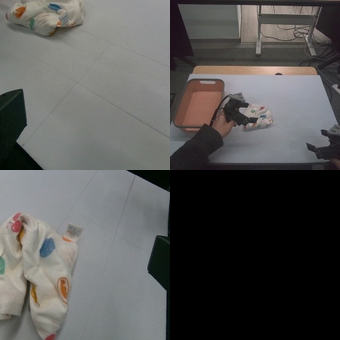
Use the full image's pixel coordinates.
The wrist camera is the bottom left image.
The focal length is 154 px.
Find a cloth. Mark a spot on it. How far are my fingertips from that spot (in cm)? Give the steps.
Where the fingertips would meet: pixel (69, 248), depth ≈ 10.8 cm
Cloth: pixel (33, 276), depth ≈ 16.4 cm
Forward = object depth − fingertip depth = 16.4 − 10.8 = 5.6 cm
Right of the fingertips ≈ -3.6 cm
Down from the fingertips ≈ 2.8 cm
Total distance = √(forward² + right² + down²) = √(5.6² + (-3.6)² + 2.8²) = 7.2 cm
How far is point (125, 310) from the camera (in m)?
0.21
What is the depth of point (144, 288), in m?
0.24
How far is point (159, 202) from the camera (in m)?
0.38
